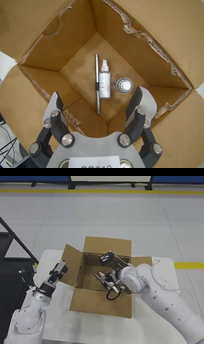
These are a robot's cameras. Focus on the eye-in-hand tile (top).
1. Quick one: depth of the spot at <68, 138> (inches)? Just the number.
2.2
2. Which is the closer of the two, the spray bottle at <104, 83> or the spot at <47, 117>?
spot at <47, 117>
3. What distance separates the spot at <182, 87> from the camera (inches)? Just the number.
5.9
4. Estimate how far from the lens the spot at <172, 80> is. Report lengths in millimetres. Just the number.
160
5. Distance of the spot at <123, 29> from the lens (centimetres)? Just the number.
16.4
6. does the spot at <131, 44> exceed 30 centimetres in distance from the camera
no
